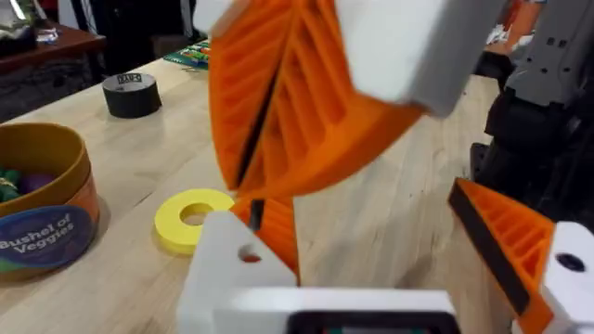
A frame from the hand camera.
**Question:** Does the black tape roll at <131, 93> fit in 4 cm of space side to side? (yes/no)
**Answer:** No.

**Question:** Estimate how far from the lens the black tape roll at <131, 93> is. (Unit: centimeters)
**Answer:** About 54.9 cm from the camera.

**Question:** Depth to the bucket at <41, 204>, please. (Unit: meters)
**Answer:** Around 0.274 m.

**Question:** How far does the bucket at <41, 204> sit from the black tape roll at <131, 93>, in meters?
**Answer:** Straight line: 0.320 m.

